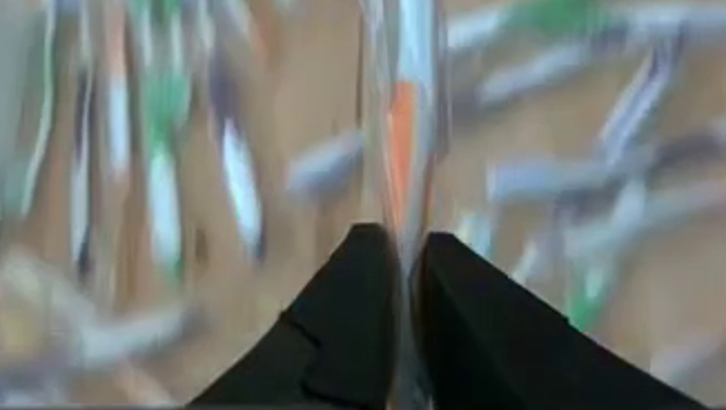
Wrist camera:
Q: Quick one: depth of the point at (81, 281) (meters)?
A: 0.377 m
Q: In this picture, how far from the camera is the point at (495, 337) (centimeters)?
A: 7.4 cm
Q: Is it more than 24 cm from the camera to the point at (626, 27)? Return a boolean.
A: true
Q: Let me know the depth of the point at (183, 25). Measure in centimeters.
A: 40.1 cm
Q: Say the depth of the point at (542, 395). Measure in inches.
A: 2.5 in
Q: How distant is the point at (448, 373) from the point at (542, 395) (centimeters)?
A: 2.4 cm
